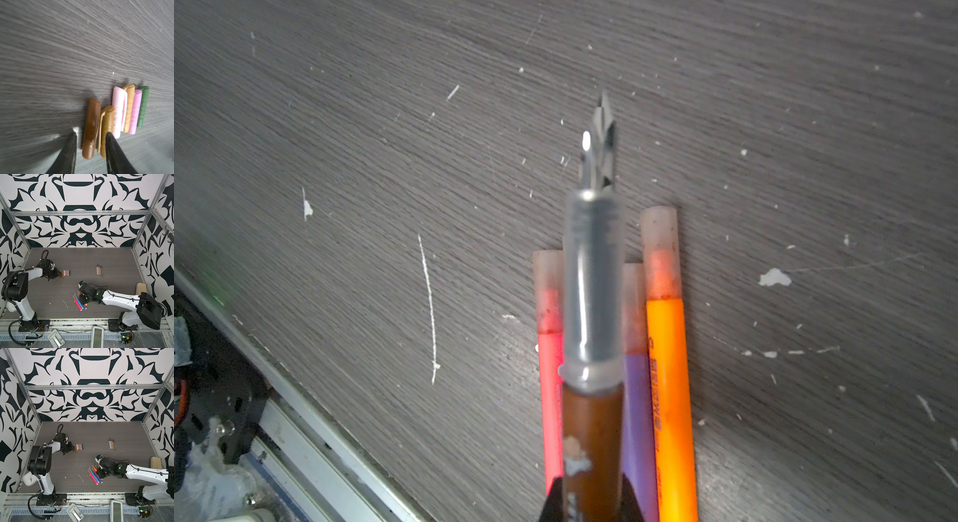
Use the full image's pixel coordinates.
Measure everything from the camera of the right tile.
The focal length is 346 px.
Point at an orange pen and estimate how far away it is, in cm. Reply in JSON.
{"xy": [669, 412], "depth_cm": 13.9}
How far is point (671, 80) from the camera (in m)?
0.151
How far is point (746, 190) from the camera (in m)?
0.141
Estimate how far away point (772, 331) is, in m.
0.138
